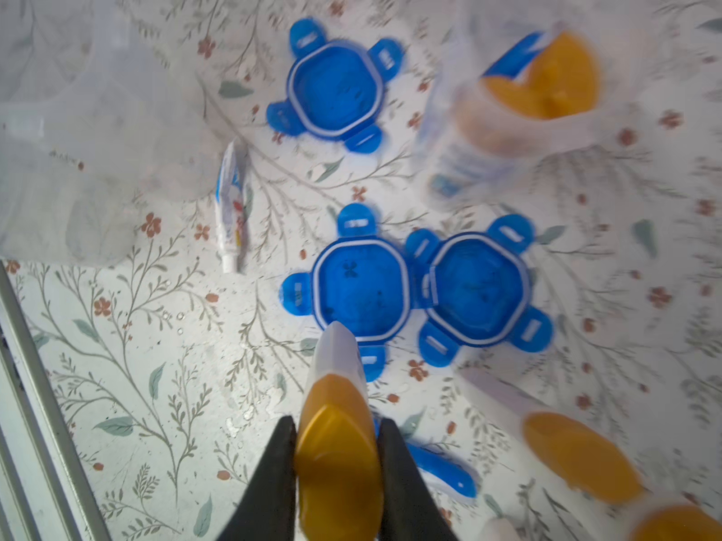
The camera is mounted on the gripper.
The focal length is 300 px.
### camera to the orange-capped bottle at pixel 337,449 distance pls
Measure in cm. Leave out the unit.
7.5

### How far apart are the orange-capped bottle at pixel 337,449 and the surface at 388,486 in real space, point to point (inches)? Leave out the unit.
0.5

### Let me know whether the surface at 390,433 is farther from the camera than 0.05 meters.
yes

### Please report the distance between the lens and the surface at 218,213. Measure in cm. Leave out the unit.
23.8

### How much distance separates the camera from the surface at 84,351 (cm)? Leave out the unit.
24.3

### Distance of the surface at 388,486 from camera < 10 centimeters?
yes

